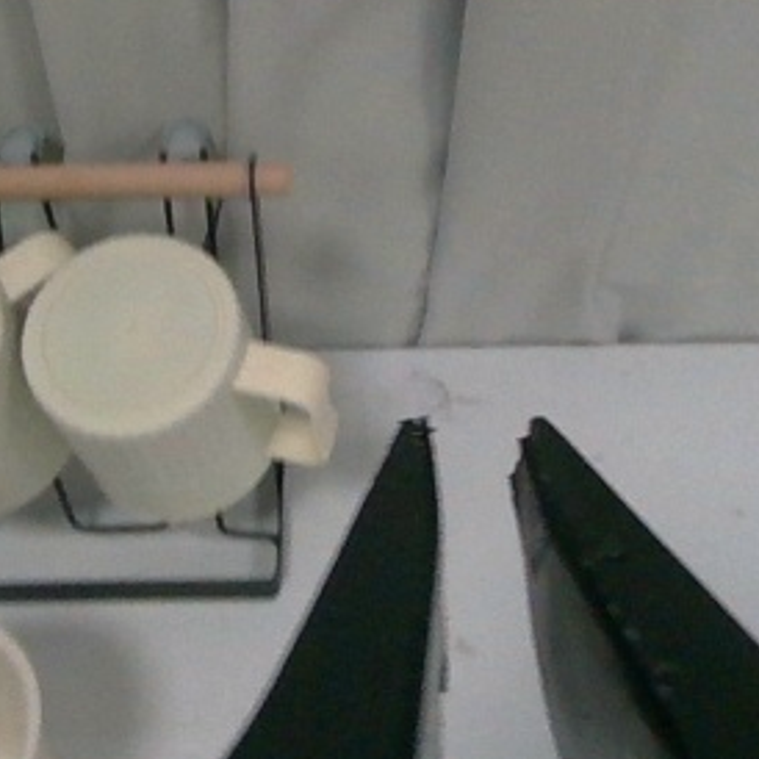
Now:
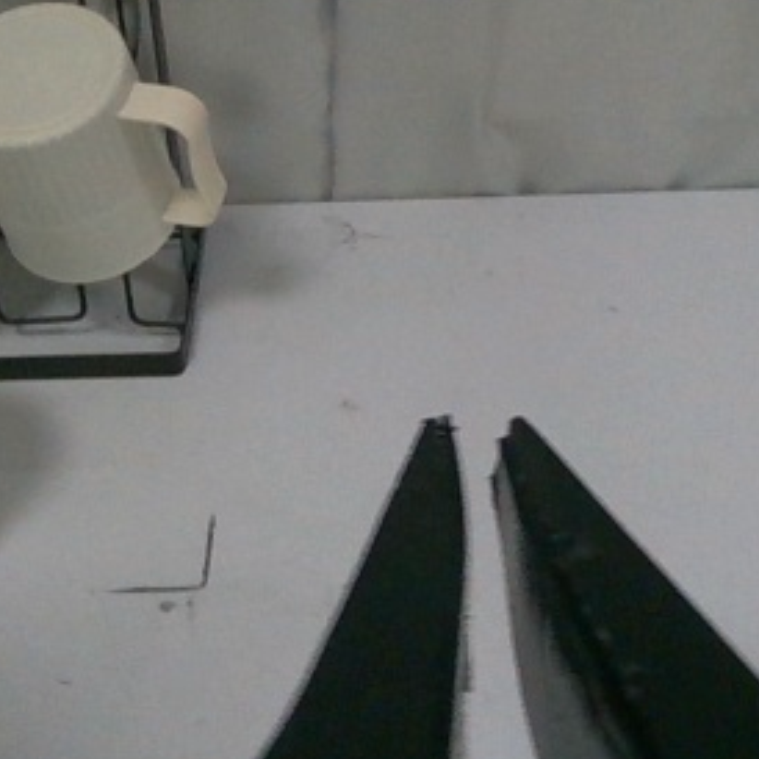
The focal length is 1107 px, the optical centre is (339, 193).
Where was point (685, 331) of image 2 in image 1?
out of view
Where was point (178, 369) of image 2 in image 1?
[273, 592]
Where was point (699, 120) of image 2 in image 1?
out of view
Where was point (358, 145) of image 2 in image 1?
[455, 302]
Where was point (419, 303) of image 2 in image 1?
hidden
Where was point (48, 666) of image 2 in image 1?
out of view
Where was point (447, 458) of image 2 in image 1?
on the gripper
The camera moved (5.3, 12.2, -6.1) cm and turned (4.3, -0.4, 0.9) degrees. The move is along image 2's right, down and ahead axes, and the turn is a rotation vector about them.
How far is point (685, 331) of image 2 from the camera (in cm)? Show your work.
Same point in image 1: out of view, so can't triangulate
Estimated depth ~ 53.2 cm
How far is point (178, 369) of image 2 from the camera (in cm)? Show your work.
Same point in image 1: (273, 592)
Lens distortion: small
With the camera's turn undone = (273, 592) rotated by (-4.3, 0.4, -0.9) degrees = (286, 689)
Disparity in y = 689 - 369 = 320 px
Pixels from centre = 689 - 193 = 496 px
Depth = (focal length * move down - pixels from centre * move ahead) / disparity = (1107 * 12.2 - 496 * (-6.1)) / 320 = (13505.4 - (-3025.6)) / 320 = 16531 / 320 = 51.7 cm
